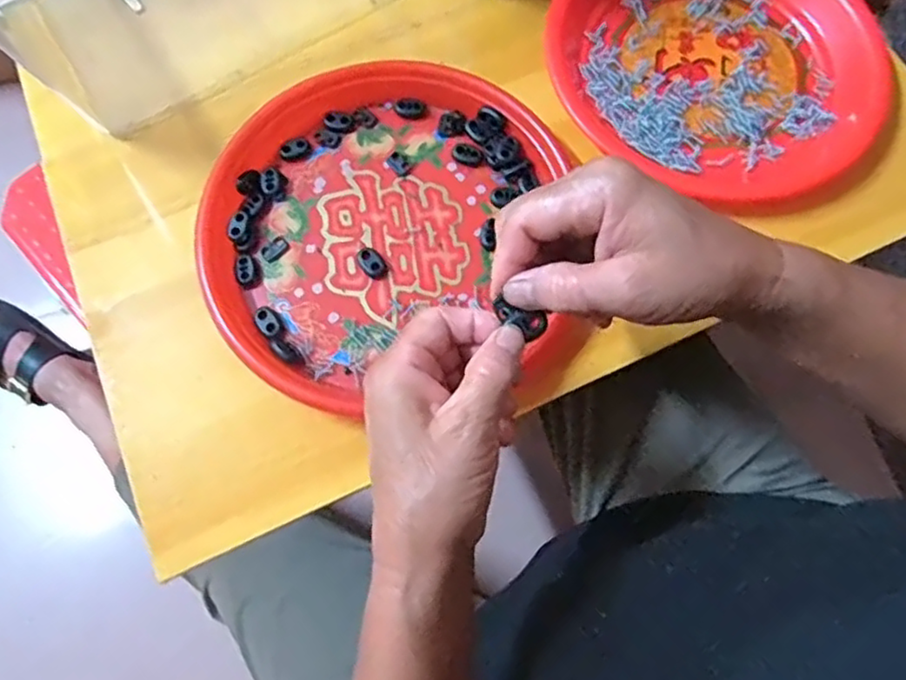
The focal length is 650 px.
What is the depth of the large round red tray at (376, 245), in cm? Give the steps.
Endpoints: (224, 338), (513, 96)
True size ~ 24.5 cm
Apparent size = sqrt((513 - 224)**2 + (338 - 96)**2) = 377 px
Distance from the camera = focal length * true size / apparent size = 650 * 24.5 / 377 = 42.2 cm
